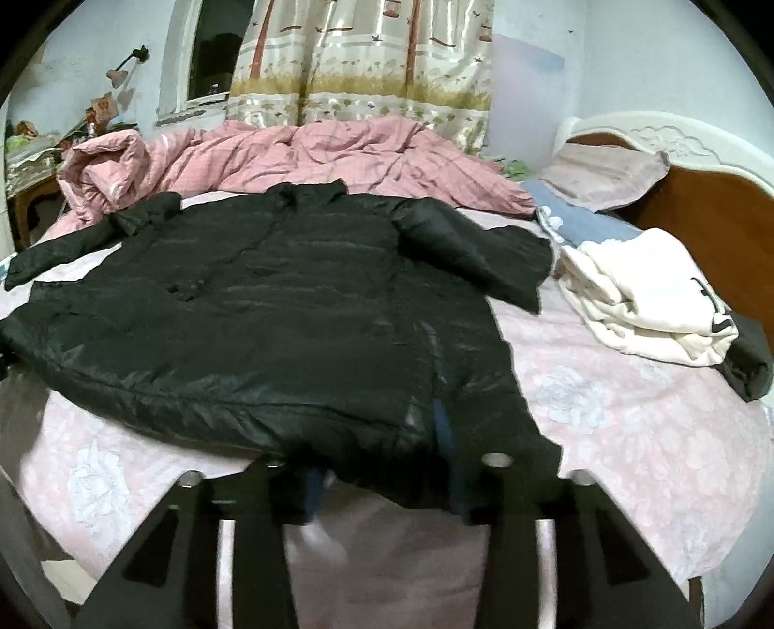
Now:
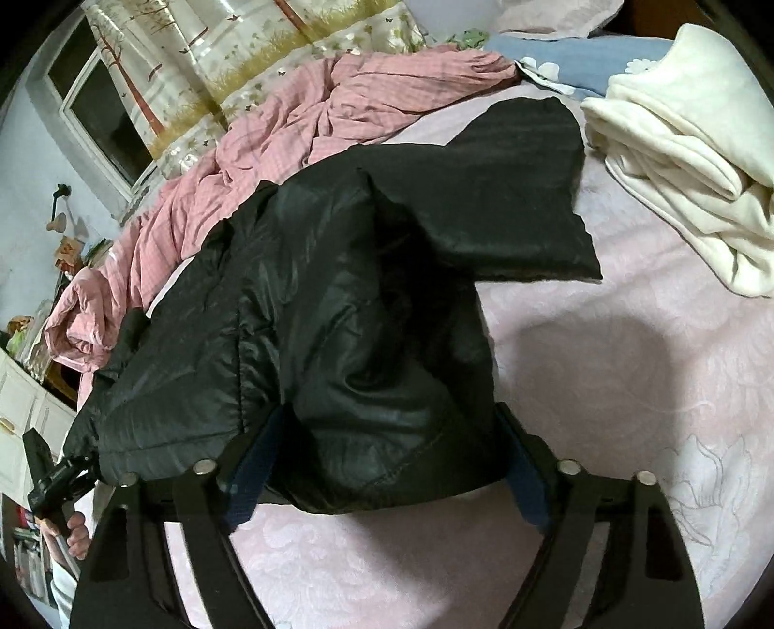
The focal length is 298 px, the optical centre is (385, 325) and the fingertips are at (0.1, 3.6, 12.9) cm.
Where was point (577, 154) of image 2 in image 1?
[547, 269]
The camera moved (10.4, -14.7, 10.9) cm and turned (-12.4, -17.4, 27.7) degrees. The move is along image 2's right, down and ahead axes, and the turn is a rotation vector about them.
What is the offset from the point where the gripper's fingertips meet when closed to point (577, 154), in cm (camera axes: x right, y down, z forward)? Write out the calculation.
Match in image 1: (547, 269)
Lens distortion: too large to triangulate
Estimated depth ≈ 16.5 cm
Right of the camera ≈ 14.8 cm
Down from the camera ≈ -13.2 cm
Offset = (right, down, depth) − fingertips = (14.8, -13.2, 16.5) − (0.1, 3.6, 12.9) = (14.7, -16.8, 3.6) cm
Between the fingers? no
